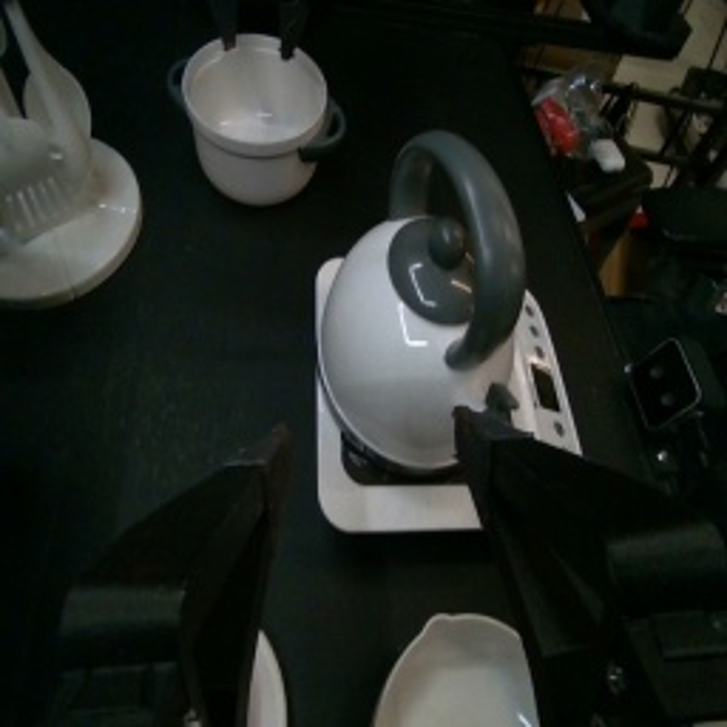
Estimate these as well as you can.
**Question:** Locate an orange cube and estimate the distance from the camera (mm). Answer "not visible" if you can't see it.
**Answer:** not visible

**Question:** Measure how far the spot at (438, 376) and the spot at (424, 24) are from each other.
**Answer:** about 463 millimetres

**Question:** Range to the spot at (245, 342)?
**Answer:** about 324 millimetres

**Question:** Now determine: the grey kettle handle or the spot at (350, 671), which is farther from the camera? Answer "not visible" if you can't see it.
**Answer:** the spot at (350, 671)

